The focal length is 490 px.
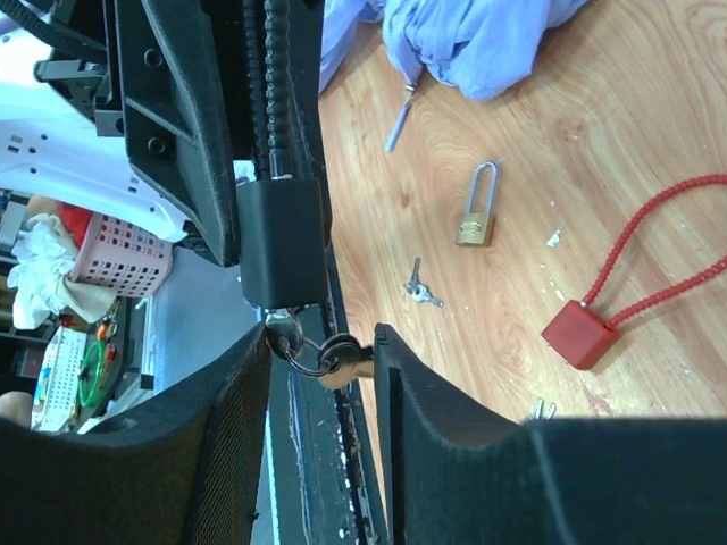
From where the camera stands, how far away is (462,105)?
1.522 ft

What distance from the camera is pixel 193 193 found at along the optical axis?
152 mm

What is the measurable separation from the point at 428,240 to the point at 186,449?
15.65 inches

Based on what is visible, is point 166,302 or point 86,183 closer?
point 86,183

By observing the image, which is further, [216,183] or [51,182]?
[51,182]

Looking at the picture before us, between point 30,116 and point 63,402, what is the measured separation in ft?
4.689

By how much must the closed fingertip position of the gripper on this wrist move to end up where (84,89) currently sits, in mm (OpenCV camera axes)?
(-148, -123, 122)

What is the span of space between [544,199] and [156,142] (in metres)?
0.287

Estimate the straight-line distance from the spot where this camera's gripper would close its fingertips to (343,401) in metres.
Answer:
0.359

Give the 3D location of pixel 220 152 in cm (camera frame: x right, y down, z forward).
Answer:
(-3.8, -3.2, 12.9)

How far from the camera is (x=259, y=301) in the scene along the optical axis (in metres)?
0.118

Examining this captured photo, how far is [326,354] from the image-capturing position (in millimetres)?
136

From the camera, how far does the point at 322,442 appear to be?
19.42 inches

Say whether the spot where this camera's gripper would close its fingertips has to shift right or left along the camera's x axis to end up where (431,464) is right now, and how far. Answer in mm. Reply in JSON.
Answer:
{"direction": "right", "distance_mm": 20}

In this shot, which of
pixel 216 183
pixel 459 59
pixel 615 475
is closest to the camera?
pixel 615 475

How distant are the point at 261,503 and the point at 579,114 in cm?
49.6

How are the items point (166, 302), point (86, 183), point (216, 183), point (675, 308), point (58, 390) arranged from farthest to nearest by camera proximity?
point (58, 390)
point (166, 302)
point (86, 183)
point (675, 308)
point (216, 183)

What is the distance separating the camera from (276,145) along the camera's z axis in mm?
116

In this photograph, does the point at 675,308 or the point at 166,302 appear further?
the point at 166,302

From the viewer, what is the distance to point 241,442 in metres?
0.101

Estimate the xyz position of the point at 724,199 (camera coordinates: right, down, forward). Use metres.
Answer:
(0.203, -0.041, 0.280)

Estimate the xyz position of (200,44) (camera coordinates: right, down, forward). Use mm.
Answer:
(-46, -64, 134)

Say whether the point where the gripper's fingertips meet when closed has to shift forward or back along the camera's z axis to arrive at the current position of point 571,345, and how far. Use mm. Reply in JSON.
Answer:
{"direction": "forward", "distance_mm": 155}

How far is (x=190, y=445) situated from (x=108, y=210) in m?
0.499

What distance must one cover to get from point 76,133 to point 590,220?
455 mm

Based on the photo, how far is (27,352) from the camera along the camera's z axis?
4.304 m

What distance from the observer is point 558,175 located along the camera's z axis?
0.365m
